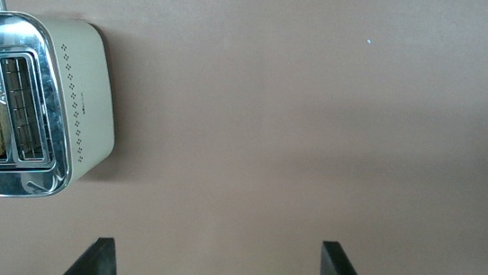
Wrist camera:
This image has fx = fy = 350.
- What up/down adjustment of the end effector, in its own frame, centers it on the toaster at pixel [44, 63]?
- up by 4.7 in
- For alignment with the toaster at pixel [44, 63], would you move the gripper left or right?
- left
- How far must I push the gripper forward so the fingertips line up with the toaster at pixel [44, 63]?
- 11.3 in
